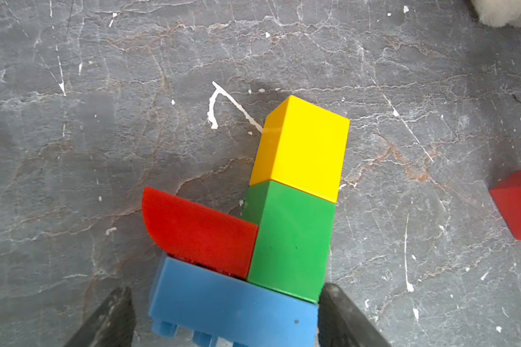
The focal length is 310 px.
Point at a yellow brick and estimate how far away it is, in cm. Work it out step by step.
Pixel: (300, 155)
Endpoints: (294, 187), (311, 103)
Apparent size = √((311 − 294)² + (187 − 103)²) = 86 px
Real size ≈ 3.7 cm
Distance from the camera = focal length × real size / apparent size = 310 × 3.7 / 86 = 13.3 cm
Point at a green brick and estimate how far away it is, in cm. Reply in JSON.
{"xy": [294, 217], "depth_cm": 12.7}
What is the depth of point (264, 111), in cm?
17.1
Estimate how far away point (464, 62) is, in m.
0.218
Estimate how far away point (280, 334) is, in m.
0.115
